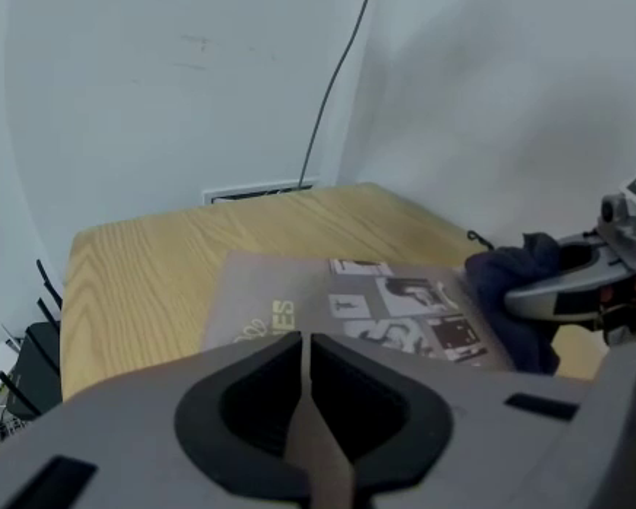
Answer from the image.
<question>Identify the one closer to the camera: pixel <317, 299> or pixel <397, 245>. Answer in JSON.</question>
<answer>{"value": "pixel <317, 299>"}</answer>
<question>From the camera, how far is the book cover near <353, 299>, in m? Answer in JSON.</question>
<answer>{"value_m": 0.163}</answer>
<question>Tell me if pixel <384, 395> is beyond 0.05 m from the camera. Answer in JSON.</question>
<answer>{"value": true}</answer>
